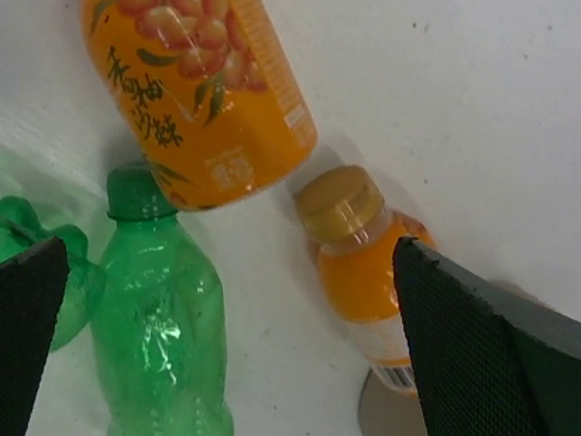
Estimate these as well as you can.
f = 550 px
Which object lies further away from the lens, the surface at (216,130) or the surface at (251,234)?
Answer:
Looks like the surface at (251,234).
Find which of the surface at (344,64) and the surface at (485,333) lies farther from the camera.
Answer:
I think the surface at (344,64).
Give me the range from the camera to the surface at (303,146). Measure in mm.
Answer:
It's about 193 mm away.
